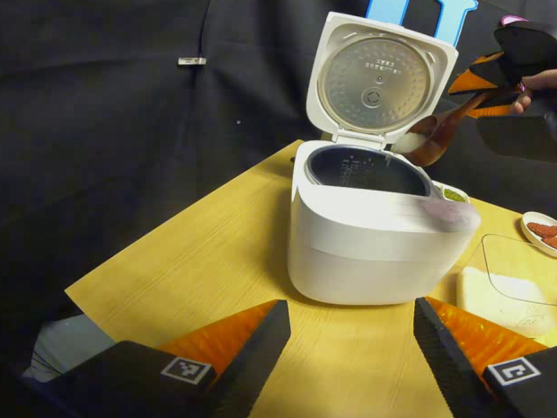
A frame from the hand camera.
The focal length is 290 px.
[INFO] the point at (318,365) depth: 12 inches.
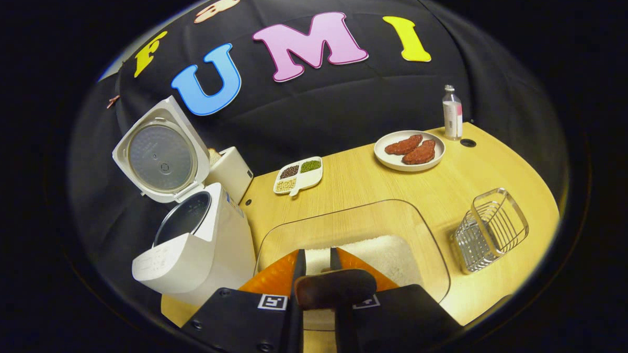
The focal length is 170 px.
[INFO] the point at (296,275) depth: 4 inches.
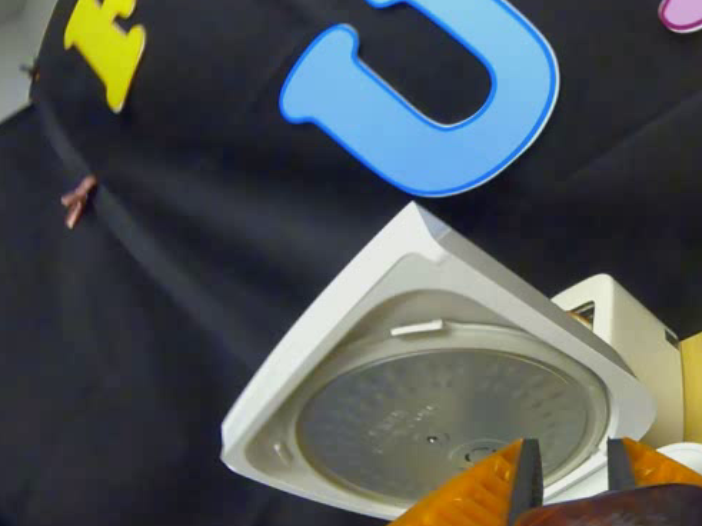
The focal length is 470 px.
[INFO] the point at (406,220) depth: 7 inches.
